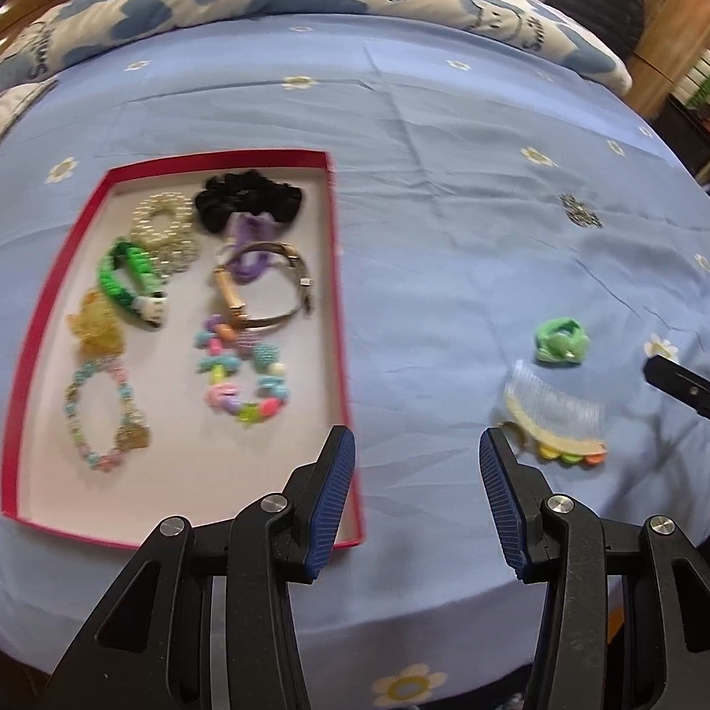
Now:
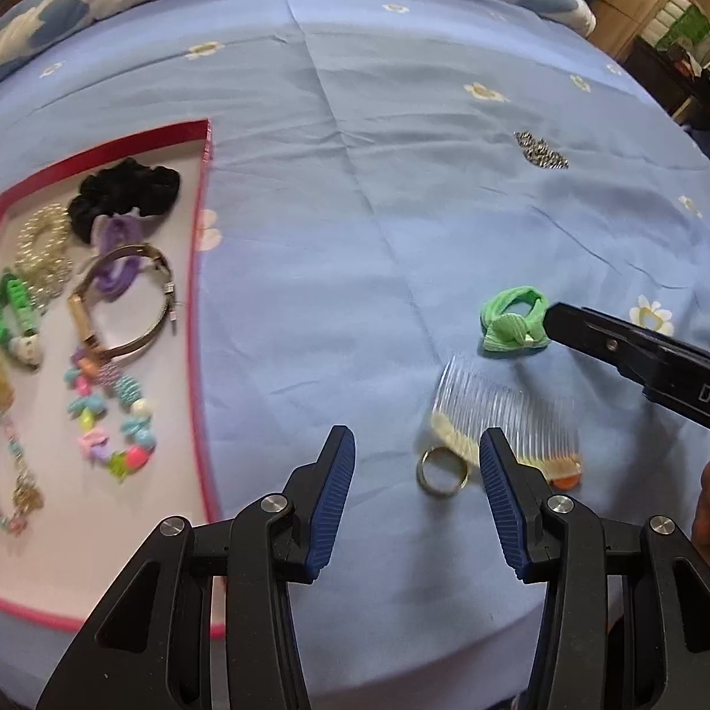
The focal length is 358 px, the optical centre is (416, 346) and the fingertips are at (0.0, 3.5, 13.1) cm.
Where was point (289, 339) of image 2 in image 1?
[401, 335]
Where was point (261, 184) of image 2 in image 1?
[369, 214]
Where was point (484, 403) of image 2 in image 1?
[538, 397]
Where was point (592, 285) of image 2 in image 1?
[617, 322]
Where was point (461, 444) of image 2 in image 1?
[525, 421]
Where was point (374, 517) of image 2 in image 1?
[458, 468]
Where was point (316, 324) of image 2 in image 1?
[420, 327]
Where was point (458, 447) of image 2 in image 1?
[523, 423]
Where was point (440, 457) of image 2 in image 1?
[507, 430]
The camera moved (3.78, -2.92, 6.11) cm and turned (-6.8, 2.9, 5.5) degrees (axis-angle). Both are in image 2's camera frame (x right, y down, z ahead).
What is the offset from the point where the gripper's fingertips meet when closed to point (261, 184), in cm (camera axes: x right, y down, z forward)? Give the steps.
In image 1: (369, 214)
Lens distortion: too large to triangulate
Estimated depth ≈ 19.7 cm
Right of the camera ≈ -9.9 cm
Down from the camera ≈ -10.4 cm
Offset = (right, down, depth) - fingertips = (-9.9, -10.4, 19.7) - (0.0, 3.5, 13.1) = (-9.9, -13.9, 6.6) cm
Between the fingers? no
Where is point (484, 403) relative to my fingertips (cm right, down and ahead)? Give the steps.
In image 1: (538, 397)
Lens distortion: small
Corrected for the turn = (538, 397) rotated by (6.8, -2.9, -5.5) degrees = (519, 343)
Parallax in y = 343 - 403 = -60 px
Pixels from centre = 343 - 346 = -3 px
Depth = (focal length × move down - pixels from centre × move ahead) / parallax = (358 × (-2.92) - (-3) × 6.11) / (-60) = (-1045.36 - (-18.33)) / (-60) = -1027.03 / (-60) = 17.1 cm
Right of the camera = (x - centre x) × depth / focal length = (484 - 416) × 17.1 / 358 = 3.2 cm
Down from the camera = (y - centre y) × depth / focal length = (403 - 346) × 17.1 / 358 = 2.7 cm
Offset = (right, down, depth) - fingertips = (3.2, 2.7, 17.1) - (0.0, 3.5, 13.1) = (3.2, -0.8, 4.0) cm
Between the fingers? no
